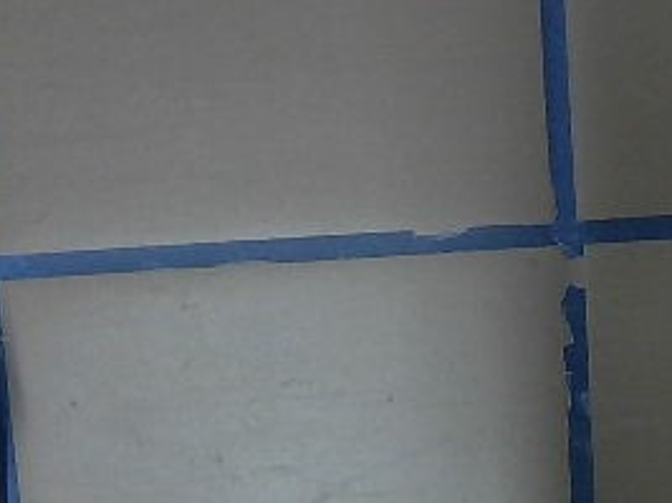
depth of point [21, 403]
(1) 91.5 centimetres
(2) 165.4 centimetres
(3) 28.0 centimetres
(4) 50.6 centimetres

(4) 50.6 centimetres

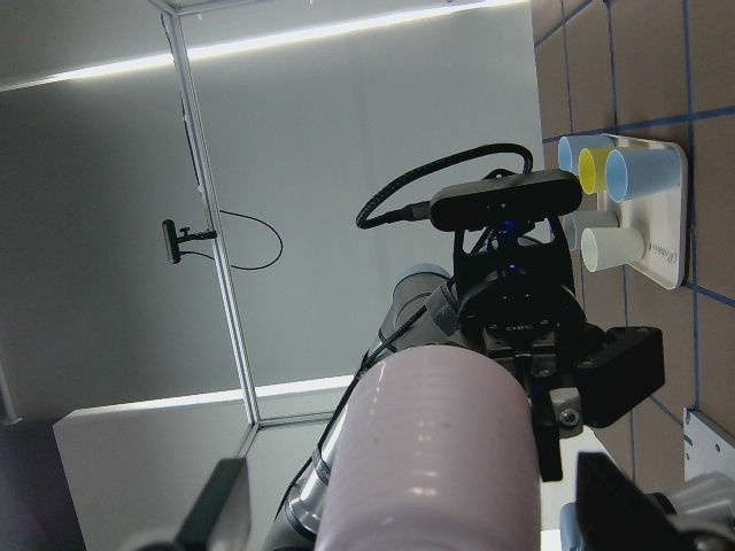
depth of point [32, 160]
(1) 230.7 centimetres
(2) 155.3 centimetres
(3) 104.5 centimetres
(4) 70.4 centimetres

(1) 230.7 centimetres

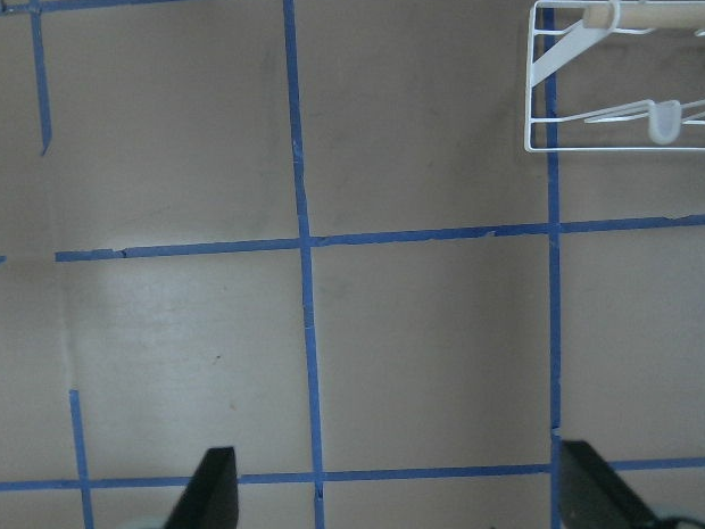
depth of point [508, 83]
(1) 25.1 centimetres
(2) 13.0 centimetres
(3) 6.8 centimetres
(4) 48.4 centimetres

(4) 48.4 centimetres

